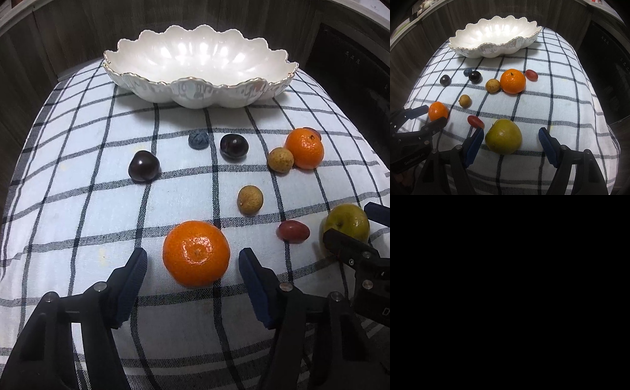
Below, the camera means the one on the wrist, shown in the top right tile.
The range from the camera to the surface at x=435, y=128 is 9.7 cm.
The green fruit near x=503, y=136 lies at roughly 9.9 cm from the camera.
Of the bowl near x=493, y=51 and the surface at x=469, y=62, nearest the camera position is the bowl near x=493, y=51.
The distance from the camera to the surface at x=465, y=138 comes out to 13.7 cm.
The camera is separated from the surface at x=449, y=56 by 24.5 cm.
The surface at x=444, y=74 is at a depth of 20.8 cm.
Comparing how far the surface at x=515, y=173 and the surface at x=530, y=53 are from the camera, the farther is the surface at x=530, y=53.
